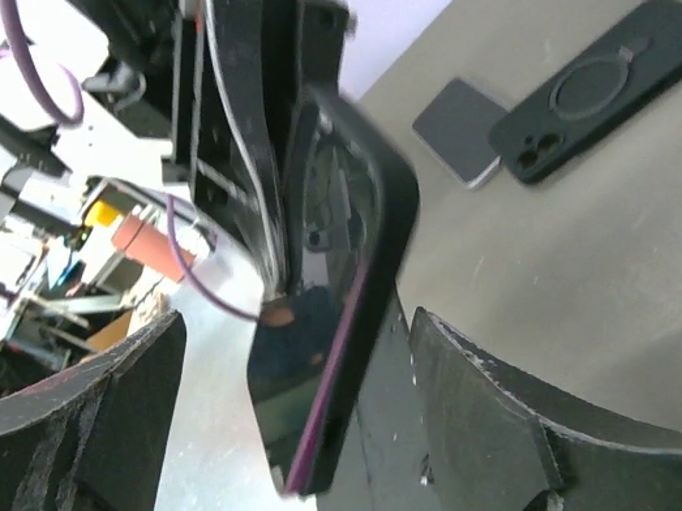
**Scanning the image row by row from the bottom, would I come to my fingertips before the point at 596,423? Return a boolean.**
False.

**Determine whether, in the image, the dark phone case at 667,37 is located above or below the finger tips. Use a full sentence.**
The dark phone case at 667,37 appears above the finger tips in the image.

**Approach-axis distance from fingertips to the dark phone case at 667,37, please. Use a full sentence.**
Looking down the gripper's axis, the fingertips are behind the dark phone case at 667,37 by 24.1cm.

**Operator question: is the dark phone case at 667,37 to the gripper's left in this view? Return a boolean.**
false

